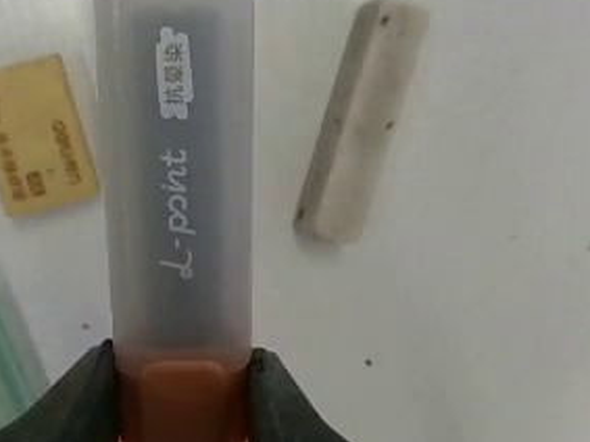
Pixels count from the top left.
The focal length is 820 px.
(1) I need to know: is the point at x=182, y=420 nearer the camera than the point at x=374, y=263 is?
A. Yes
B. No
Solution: A
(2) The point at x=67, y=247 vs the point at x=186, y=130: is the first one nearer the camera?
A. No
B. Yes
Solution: A
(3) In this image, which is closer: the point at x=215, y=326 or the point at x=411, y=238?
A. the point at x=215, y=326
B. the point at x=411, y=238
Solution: A
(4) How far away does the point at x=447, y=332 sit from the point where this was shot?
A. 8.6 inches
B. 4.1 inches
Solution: A
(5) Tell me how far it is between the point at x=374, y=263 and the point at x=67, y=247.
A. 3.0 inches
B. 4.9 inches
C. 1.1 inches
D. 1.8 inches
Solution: A
